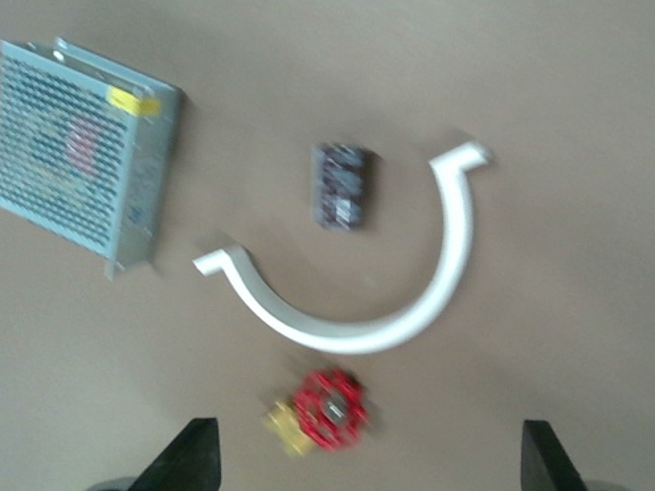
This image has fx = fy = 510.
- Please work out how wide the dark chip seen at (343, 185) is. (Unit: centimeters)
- 3.1 centimeters
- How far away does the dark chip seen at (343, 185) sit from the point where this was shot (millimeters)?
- 294 millimeters
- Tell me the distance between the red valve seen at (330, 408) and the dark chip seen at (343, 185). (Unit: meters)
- 0.144 meters
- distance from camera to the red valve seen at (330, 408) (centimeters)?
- 33.0 centimeters
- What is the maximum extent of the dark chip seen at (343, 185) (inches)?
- 1.9 inches
